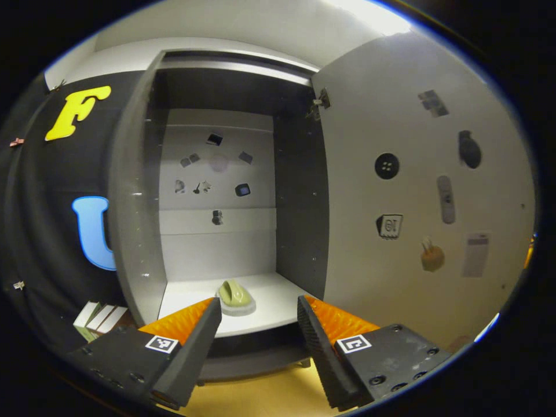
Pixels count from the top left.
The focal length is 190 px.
Depth ordering question: the shelf @ x=271, y=307 in front of the grey cabinet @ x=138, y=191 relative to the camera?
Nope.
what is distance of the point at x=313, y=138 to the camera
Report lengths in m.
0.408
how far apart the grey cabinet @ x=138, y=191 and the shelf @ x=271, y=307
Report lengths in m.
0.390
Depth of the point at x=289, y=253 from the viewer? Report lengths in m.
0.530
Of the two, the point at x=340, y=290 and the point at x=395, y=268, which one is farther back?
point at x=340, y=290
Where along the depth axis is the point at x=306, y=304, counting from the camera? Report lengths in m.
0.129
